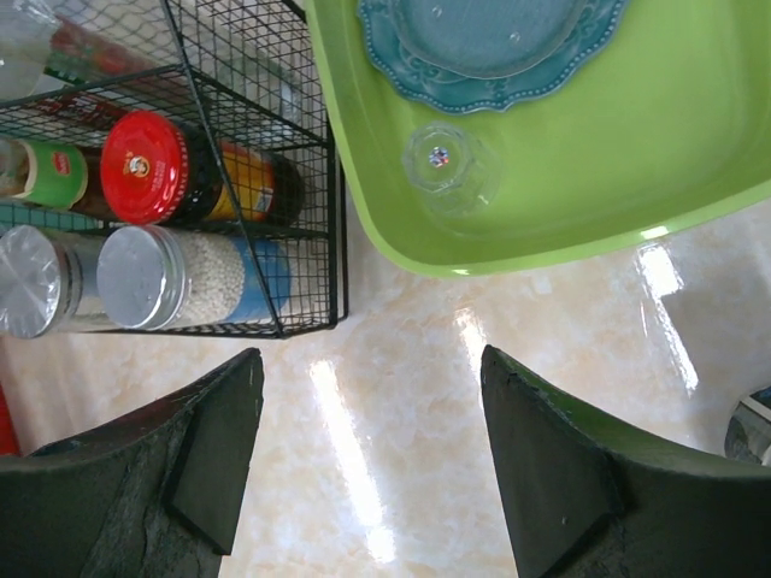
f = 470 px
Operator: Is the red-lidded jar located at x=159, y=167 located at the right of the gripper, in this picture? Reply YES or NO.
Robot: NO.
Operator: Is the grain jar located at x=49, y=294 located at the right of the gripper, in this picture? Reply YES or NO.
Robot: NO.
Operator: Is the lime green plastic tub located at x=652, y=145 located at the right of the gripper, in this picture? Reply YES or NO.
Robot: YES.
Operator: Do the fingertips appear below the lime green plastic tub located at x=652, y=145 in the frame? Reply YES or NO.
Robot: YES.
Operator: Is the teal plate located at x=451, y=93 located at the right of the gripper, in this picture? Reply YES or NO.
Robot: YES.
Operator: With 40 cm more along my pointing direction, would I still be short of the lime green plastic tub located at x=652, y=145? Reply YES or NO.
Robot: NO.
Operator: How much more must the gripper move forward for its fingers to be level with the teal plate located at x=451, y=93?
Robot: Approx. 26.0 cm.
